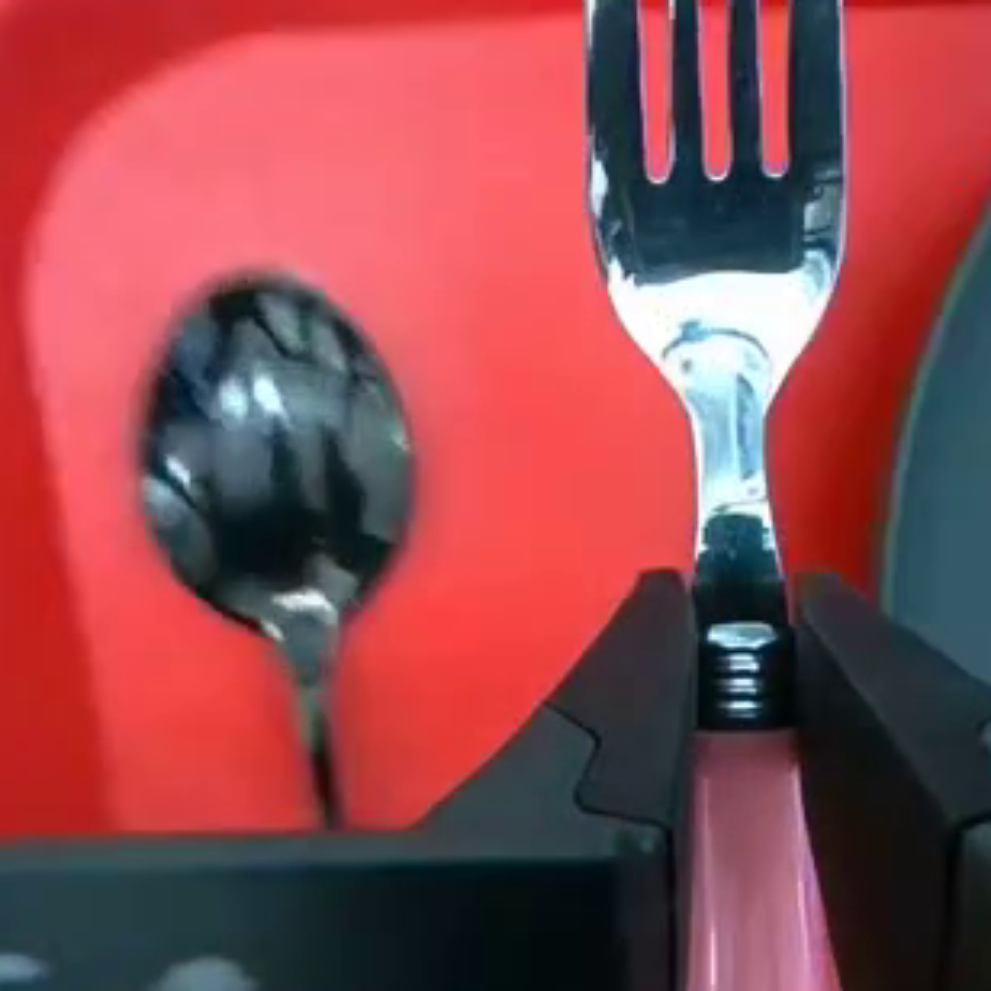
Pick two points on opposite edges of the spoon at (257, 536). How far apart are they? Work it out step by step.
Real size ≈ 3.7 cm
Edge pixels: (141, 507), (384, 569)
Apparent size = sqrt((384 - 141)^2 + (569 - 507)^2) = 251 px
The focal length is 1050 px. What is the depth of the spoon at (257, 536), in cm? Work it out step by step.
Depth = focal length * real size / apparent size = 1050 * 3.7 / 251 = 15.5 cm
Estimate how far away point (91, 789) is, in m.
0.156
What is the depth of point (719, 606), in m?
0.098
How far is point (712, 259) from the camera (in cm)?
10.4
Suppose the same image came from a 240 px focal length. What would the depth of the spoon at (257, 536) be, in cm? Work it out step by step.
Depth = focal length * real size / apparent size = 240 * 3.7 / 251 = 3.5 cm
